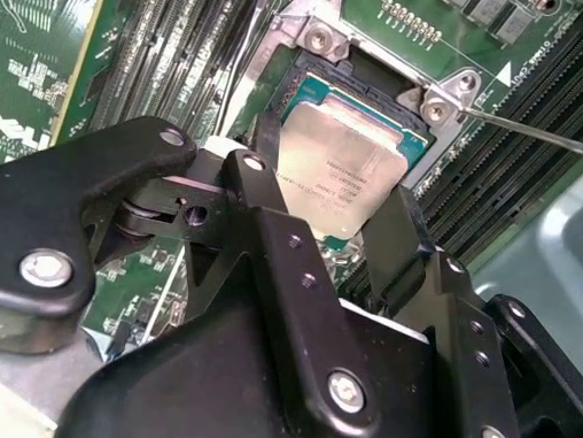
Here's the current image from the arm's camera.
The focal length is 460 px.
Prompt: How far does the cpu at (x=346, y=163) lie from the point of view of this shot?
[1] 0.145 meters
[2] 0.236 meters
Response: [1] 0.145 meters

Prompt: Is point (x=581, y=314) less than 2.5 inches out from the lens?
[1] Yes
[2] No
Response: [2] No

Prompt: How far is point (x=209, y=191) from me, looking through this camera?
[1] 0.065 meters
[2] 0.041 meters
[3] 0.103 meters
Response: [3] 0.103 meters

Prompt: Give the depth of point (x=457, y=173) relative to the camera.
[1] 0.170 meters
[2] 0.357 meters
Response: [1] 0.170 meters

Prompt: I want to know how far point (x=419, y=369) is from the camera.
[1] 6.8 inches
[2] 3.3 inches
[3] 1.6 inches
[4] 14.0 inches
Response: [2] 3.3 inches

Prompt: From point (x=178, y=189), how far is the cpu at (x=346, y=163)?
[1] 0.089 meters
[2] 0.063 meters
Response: [2] 0.063 meters

